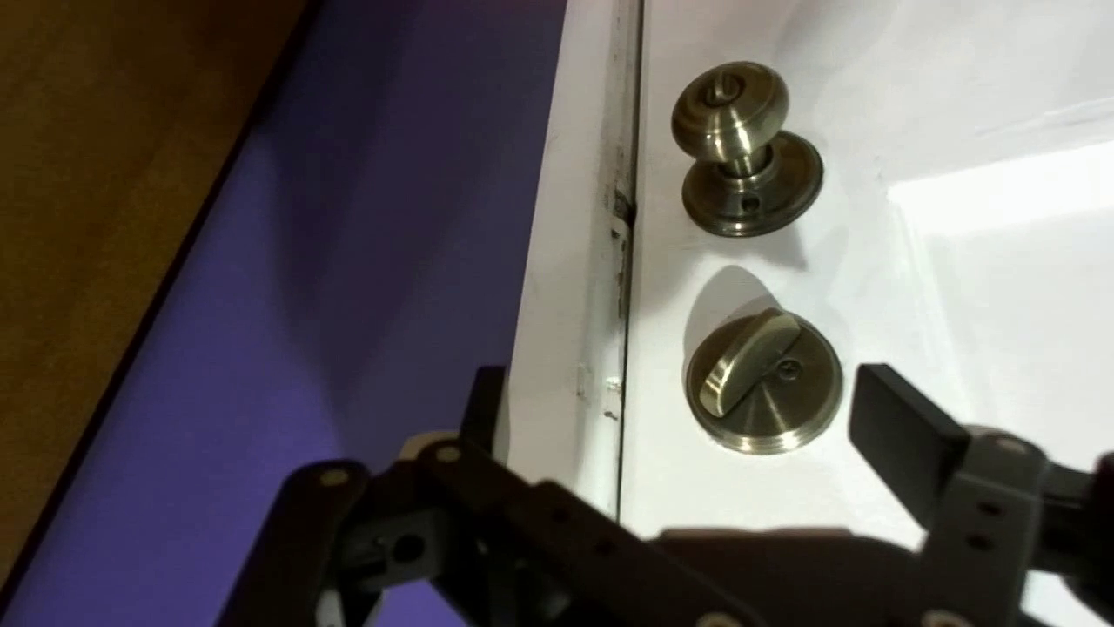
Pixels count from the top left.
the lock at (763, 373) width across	6 cm.
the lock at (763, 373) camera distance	26 cm.
